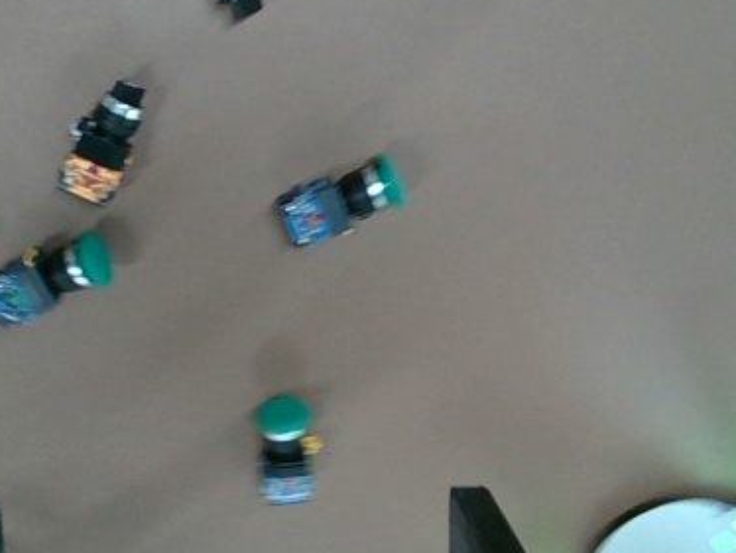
Is the separation between the spot at (x=274, y=449) and the camera under 1000 millimetres? Answer yes or no. yes
Is the separation between the spot at (x=270, y=398) and the camera under 1000 millimetres? Answer yes or no. yes
Is the separation between the spot at (x=227, y=189) and the camera under 1000 millimetres? Answer yes or no. yes
Is the separation between the spot at (x=341, y=319) and the camera under 900 millimetres? Answer yes or no. yes
Is the separation between the spot at (x=689, y=229) and the camera under 1000 millimetres? Answer yes or no. yes
Is the separation between the spot at (x=313, y=77) and the camera under 240 millimetres? Answer yes or no. no
